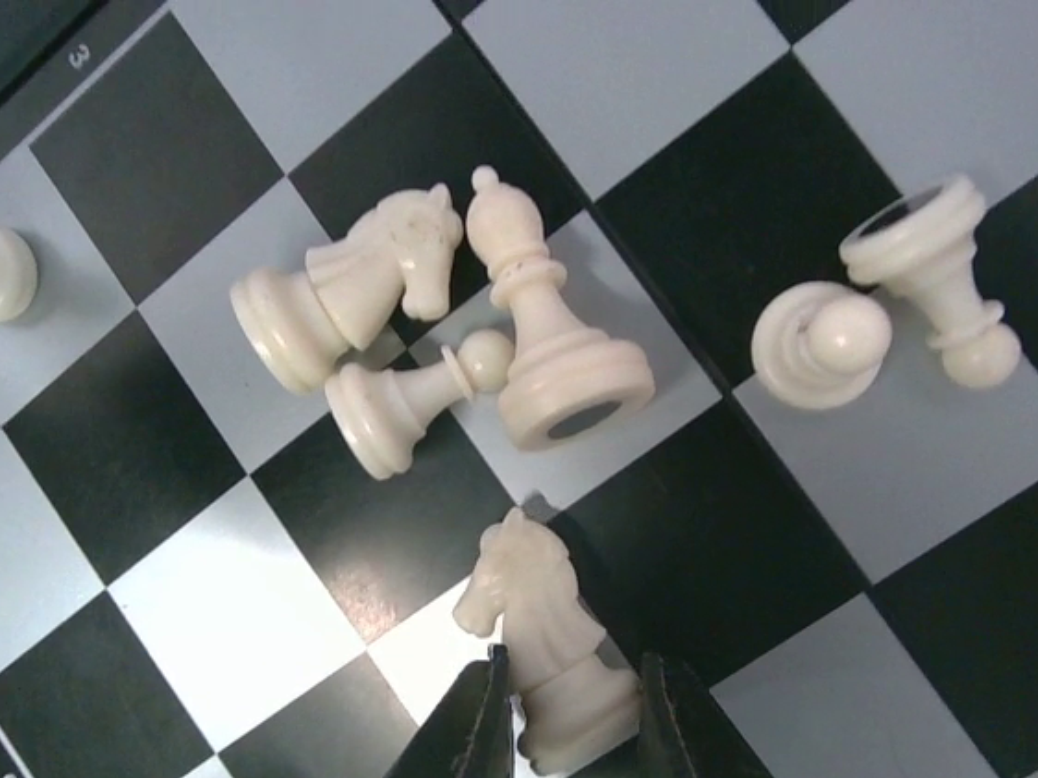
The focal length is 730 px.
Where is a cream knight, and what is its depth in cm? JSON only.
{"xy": [553, 638], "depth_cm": 9.3}
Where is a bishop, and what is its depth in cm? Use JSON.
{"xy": [545, 324], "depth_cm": 8.8}
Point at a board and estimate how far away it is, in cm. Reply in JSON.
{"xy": [1003, 610], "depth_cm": 9.2}
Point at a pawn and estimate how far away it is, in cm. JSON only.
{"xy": [405, 398], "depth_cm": 9.3}
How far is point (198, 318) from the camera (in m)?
0.109
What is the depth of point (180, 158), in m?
0.108
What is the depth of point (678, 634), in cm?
9.9
